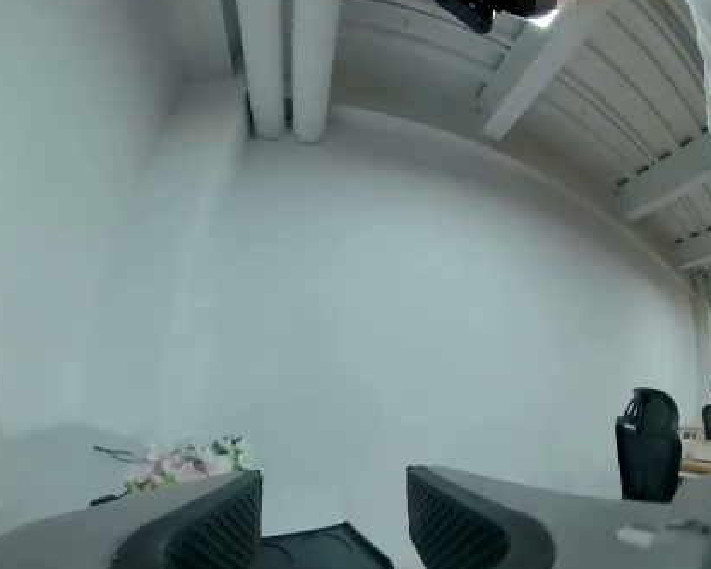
<question>By what amount is the spot at pixel (543, 239) deeper than the spot at pixel (377, 343) (inches)?</question>
<answer>14.4</answer>
<question>Next: the spot at pixel (124, 345) or the spot at pixel (437, 245), which is closer to the camera?</question>
<answer>spot at pixel (124, 345)</answer>
<question>So is the spot at pixel (542, 417) further from the camera than 80 inches, would you say? True or false?</question>
<answer>false</answer>
